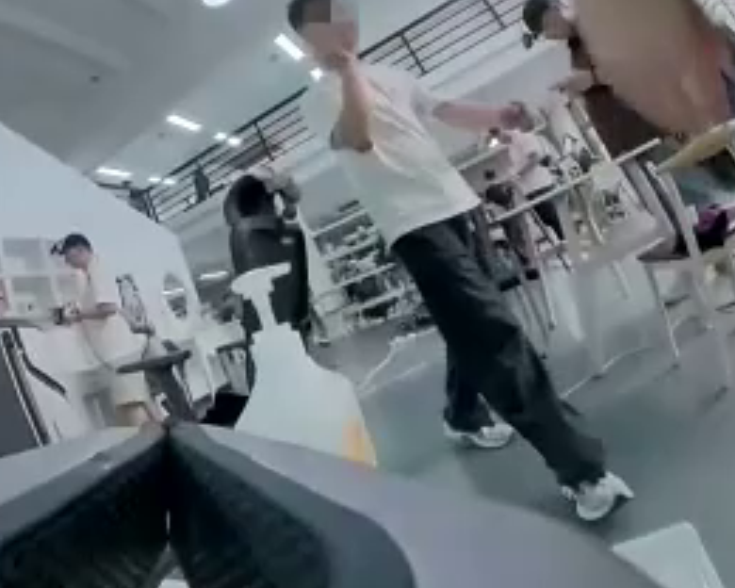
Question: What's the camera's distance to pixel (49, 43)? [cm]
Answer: 435.1 centimetres

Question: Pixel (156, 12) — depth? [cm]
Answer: 504.4 centimetres

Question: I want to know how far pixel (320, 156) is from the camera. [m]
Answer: 5.958 metres

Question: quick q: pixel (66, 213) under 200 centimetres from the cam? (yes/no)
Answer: no

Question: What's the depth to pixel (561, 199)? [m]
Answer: 1.814 metres

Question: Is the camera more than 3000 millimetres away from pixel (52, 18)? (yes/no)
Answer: yes

